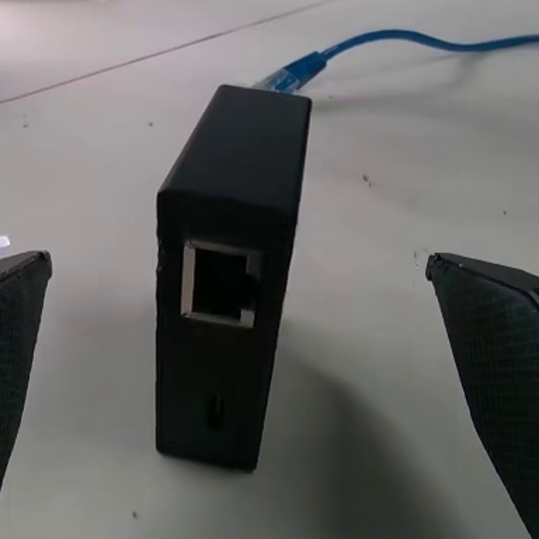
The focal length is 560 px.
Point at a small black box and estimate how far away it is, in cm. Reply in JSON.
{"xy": [232, 193], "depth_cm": 7.7}
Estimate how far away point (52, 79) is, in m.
0.27
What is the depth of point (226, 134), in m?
0.09
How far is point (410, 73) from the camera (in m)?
0.26
